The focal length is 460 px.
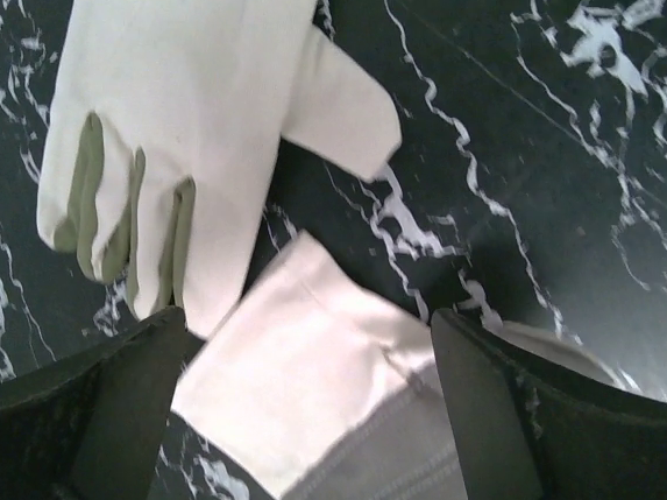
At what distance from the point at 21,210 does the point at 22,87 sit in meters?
0.07

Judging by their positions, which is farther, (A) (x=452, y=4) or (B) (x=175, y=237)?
(B) (x=175, y=237)

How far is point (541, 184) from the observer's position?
0.20 meters

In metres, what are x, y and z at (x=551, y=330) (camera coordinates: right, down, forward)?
(0.096, 0.035, 0.204)

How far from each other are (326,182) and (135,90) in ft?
0.34

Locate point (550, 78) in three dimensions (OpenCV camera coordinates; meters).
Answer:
(0.086, -0.068, 0.187)

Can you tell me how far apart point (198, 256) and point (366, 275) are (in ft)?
0.27

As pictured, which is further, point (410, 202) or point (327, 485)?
point (327, 485)

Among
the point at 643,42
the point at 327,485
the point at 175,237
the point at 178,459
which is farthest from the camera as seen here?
the point at 178,459

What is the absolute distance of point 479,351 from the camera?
110mm

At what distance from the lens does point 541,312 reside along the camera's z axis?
0.669ft

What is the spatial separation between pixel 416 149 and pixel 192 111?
10.4 cm

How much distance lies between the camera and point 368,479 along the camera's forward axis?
0.788 ft

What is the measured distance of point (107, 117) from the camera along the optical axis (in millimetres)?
225

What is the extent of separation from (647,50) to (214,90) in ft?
0.57

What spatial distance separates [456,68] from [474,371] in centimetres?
13.5

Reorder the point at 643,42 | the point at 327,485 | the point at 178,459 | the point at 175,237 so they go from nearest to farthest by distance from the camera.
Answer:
the point at 643,42
the point at 175,237
the point at 327,485
the point at 178,459

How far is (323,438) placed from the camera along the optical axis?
0.24m

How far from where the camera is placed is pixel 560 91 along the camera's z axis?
0.19 m

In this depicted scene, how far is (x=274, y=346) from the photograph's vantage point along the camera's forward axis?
0.23 meters

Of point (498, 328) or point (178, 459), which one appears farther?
point (178, 459)

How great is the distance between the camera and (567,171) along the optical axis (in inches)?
7.55

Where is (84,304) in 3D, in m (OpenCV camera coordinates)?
(-0.152, 0.033, 0.269)
